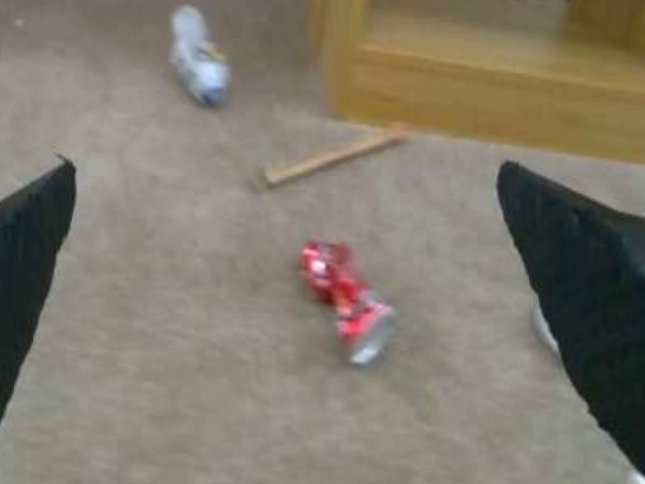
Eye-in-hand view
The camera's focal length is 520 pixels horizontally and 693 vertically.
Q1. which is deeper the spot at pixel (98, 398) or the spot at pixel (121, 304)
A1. the spot at pixel (121, 304)

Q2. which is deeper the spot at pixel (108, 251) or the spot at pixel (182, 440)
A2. the spot at pixel (108, 251)

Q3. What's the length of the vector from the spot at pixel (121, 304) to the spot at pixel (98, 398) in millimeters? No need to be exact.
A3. about 80 mm

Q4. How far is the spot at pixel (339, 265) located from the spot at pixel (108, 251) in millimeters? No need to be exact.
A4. about 224 mm

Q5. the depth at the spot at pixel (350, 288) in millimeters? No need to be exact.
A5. about 481 mm

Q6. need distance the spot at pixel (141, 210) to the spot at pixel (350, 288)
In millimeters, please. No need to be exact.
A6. about 232 mm

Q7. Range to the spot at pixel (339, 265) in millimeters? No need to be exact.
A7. about 504 mm

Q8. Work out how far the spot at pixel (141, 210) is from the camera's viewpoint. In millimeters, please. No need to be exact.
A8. about 537 mm

